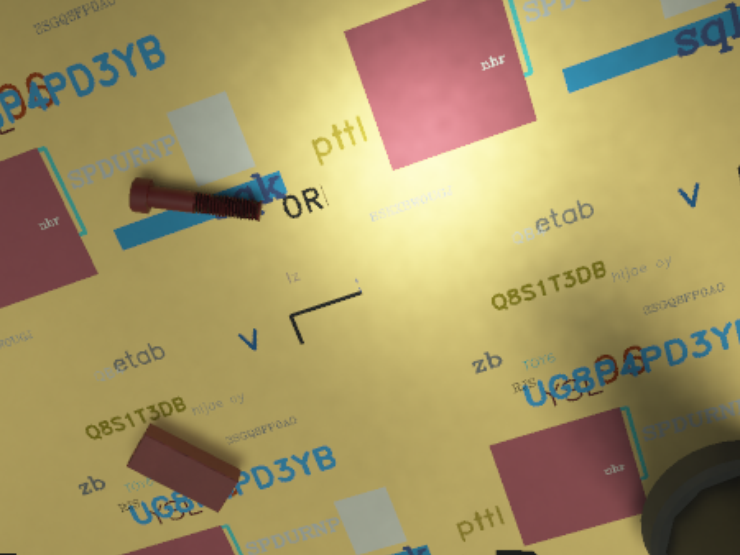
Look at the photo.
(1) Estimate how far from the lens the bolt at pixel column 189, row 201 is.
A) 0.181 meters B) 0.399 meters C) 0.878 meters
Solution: B)
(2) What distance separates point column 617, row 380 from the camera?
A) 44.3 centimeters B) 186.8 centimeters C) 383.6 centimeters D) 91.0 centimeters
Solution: A)
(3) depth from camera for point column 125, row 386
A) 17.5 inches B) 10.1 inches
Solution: A)
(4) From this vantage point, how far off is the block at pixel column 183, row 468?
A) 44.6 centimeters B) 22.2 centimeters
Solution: A)
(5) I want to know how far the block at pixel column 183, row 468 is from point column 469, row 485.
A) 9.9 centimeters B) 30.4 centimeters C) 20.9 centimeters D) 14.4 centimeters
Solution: D)
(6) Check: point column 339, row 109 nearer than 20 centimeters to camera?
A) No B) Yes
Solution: A)
